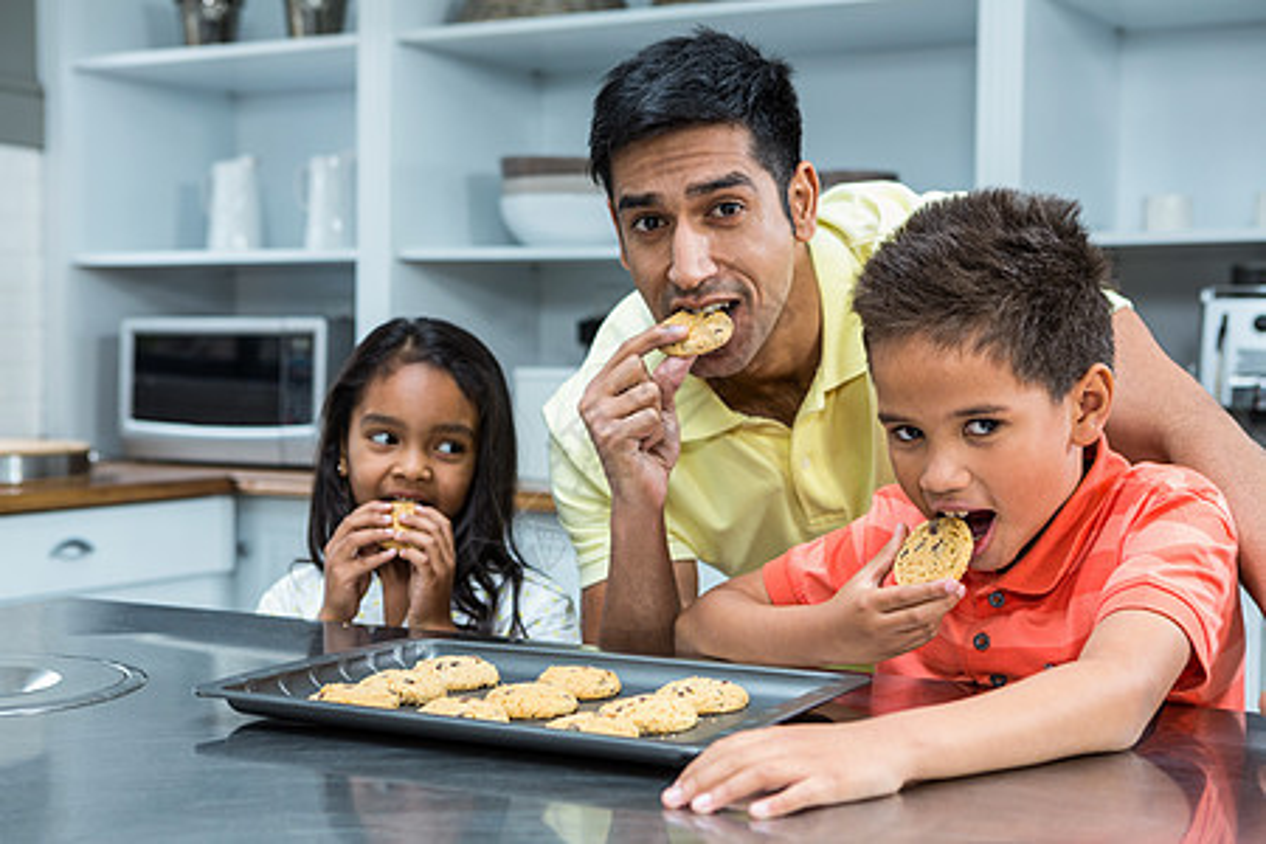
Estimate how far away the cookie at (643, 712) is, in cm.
103.8
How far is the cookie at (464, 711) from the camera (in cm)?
103.2
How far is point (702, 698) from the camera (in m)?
1.090
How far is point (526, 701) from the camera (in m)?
1.094
